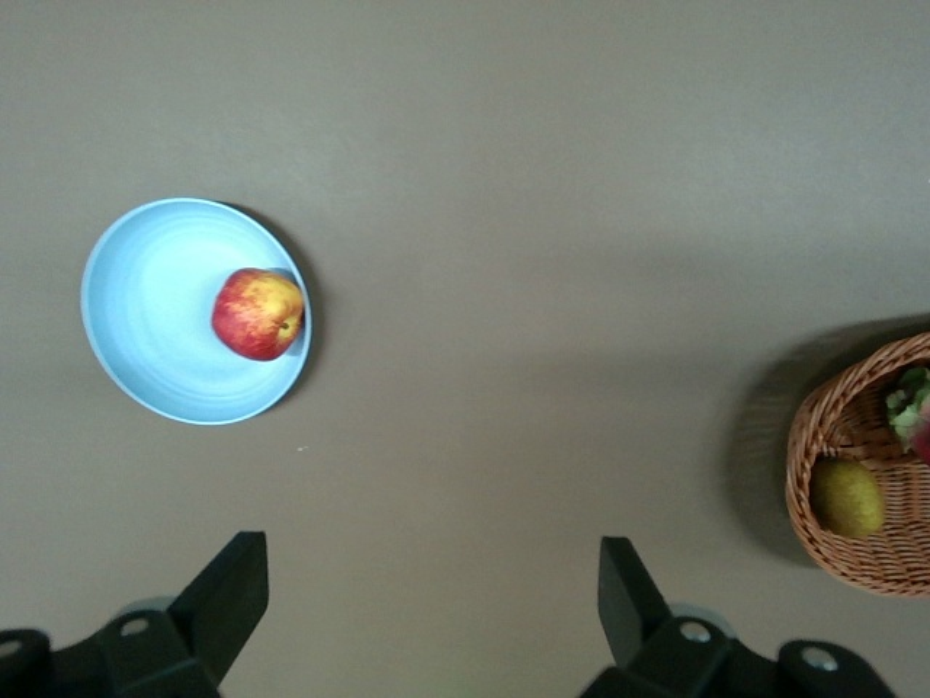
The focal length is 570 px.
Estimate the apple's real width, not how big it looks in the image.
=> About 0.067 m.
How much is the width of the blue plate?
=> I'd say 0.201 m.
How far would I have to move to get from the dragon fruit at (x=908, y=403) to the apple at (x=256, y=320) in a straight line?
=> Around 0.529 m.
